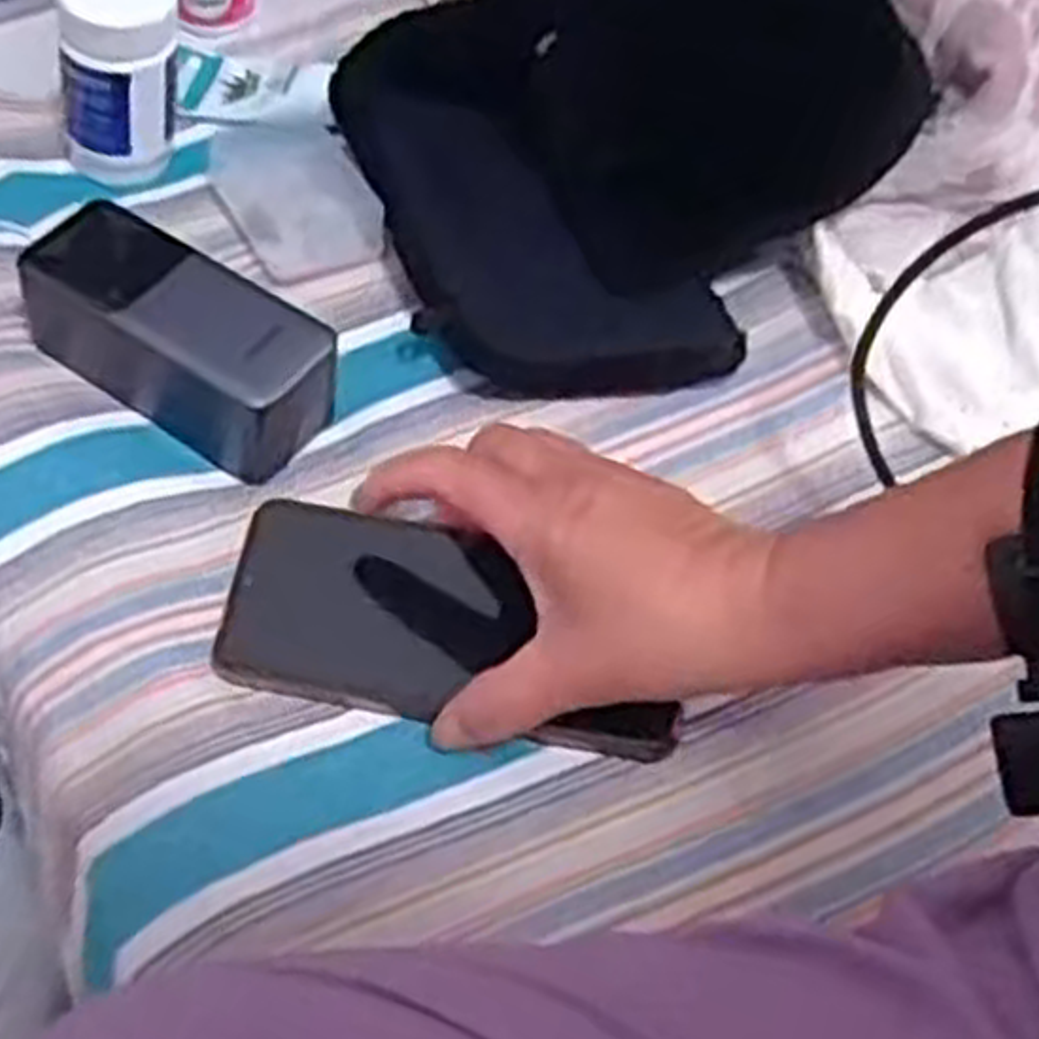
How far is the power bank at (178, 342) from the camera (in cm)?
56.2
